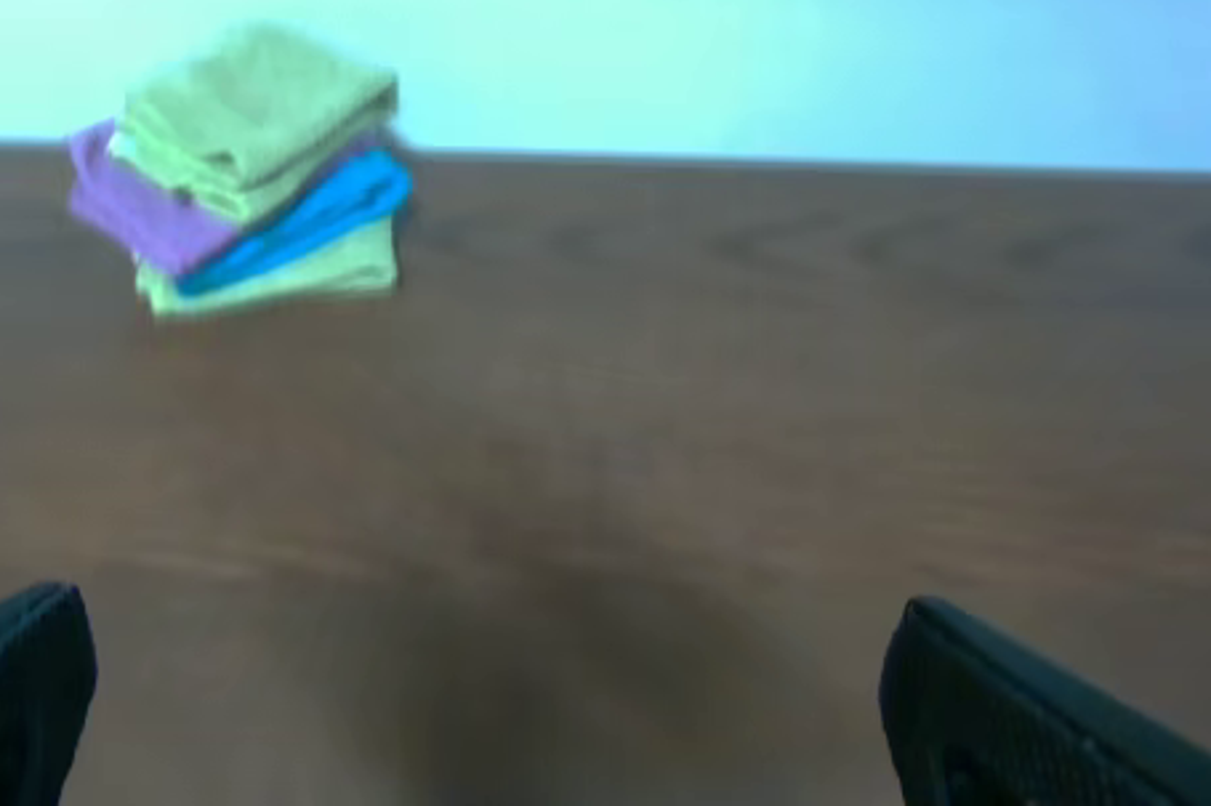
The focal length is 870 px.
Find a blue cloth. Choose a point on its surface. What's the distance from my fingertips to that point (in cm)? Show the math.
Where the fingertips would meet: pixel (474, 635), depth ≈ 9.5 cm
Blue cloth: pixel (360, 192), depth ≈ 52.2 cm
Forward = object depth − fingertip depth = 52.2 − 9.5 = 42.7 cm
Right of the fingertips ≈ -7.3 cm
Down from the fingertips ≈ -11.6 cm
Straight-line distance = √(forward² + right² + down²) = √(42.7² + (-7.3)² + (-11.6)²) = 44.8 cm
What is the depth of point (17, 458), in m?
0.436
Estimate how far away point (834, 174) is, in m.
0.641
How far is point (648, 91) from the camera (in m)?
0.654
